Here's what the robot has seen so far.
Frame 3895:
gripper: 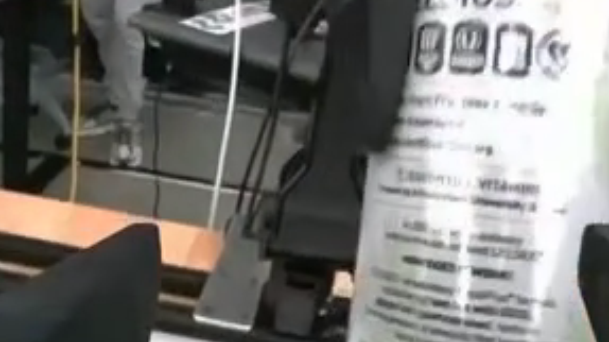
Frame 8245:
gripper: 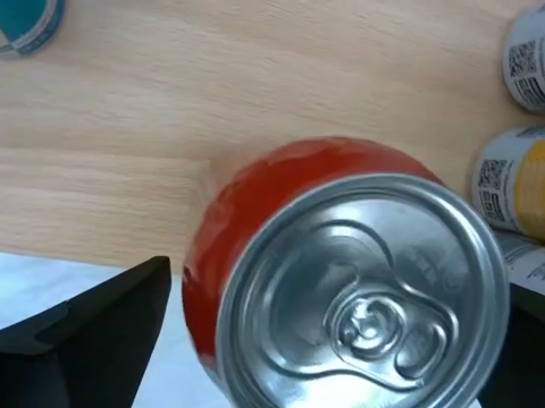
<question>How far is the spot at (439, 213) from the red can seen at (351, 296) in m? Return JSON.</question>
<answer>{"answer_m": 0.022}</answer>
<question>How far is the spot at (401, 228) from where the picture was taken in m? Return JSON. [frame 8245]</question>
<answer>{"answer_m": 0.067}</answer>
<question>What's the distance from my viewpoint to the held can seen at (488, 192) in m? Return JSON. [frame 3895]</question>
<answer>{"answer_m": 0.141}</answer>
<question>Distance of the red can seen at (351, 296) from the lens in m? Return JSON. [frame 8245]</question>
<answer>{"answer_m": 0.068}</answer>
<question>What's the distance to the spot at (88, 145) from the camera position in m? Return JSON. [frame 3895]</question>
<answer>{"answer_m": 2.526}</answer>
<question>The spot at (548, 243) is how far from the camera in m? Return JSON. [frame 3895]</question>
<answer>{"answer_m": 0.139}</answer>
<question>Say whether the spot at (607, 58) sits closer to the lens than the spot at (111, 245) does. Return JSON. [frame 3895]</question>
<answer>{"answer": false}</answer>
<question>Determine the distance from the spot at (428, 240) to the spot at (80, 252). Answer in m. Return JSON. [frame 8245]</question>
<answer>{"answer_m": 0.150}</answer>
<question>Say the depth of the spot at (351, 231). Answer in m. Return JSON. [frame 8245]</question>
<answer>{"answer_m": 0.067}</answer>
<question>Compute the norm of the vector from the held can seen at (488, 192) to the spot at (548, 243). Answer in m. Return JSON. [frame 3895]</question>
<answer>{"answer_m": 0.015}</answer>
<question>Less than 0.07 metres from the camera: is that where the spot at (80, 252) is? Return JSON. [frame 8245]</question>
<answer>{"answer": false}</answer>
